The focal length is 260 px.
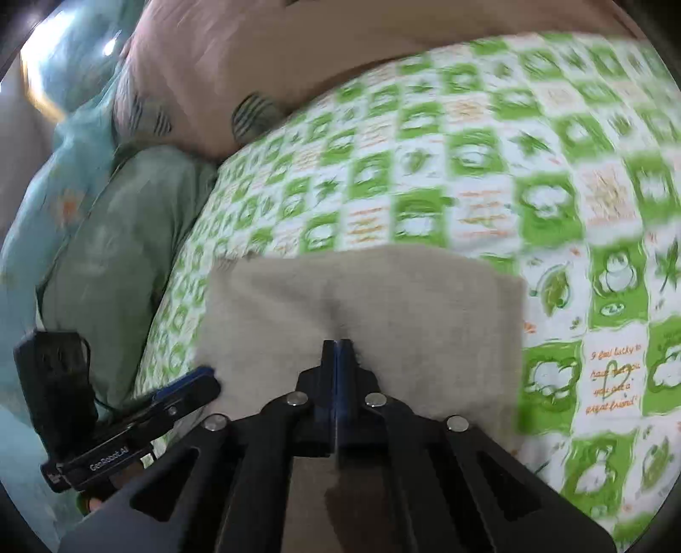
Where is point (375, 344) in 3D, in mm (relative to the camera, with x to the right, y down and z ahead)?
(19, 32, 129)

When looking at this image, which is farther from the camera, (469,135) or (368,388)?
(469,135)

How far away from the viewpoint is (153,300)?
402mm

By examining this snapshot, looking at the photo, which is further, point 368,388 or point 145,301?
point 145,301

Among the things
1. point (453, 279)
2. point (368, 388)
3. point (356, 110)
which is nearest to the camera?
point (368, 388)

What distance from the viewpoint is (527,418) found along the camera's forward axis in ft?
0.277

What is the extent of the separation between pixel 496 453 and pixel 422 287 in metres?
0.087

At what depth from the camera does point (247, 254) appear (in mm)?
255

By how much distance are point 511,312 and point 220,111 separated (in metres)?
0.431

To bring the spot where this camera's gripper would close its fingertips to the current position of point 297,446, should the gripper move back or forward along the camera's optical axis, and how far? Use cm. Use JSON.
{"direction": "back", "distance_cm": 6.4}

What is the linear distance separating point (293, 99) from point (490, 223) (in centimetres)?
30.2

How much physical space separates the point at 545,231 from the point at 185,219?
20.16 inches

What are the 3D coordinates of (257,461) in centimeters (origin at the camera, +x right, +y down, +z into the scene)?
(-2.0, 4.5, 5.2)

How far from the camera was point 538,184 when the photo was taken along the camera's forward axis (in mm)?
108

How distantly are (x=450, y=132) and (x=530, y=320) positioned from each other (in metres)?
0.136

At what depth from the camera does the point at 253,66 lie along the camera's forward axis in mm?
232

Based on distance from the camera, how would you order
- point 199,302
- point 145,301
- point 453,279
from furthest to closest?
1. point 145,301
2. point 199,302
3. point 453,279

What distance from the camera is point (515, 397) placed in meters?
0.092

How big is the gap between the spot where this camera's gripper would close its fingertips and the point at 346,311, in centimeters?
2.4

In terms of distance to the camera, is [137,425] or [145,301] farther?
[145,301]

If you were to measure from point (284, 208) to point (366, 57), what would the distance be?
19.8 centimetres

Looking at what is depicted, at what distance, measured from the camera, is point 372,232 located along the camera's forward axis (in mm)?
167

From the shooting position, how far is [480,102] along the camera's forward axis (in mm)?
144

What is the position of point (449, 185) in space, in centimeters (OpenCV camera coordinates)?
(6.8, -5.9, 14.3)

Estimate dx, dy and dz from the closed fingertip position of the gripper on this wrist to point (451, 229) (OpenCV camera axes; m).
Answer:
(0.063, -0.065, 0.006)

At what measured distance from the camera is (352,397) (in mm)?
83

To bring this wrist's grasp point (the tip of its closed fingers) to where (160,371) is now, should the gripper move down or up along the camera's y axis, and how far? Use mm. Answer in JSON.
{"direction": "down", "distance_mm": 99}
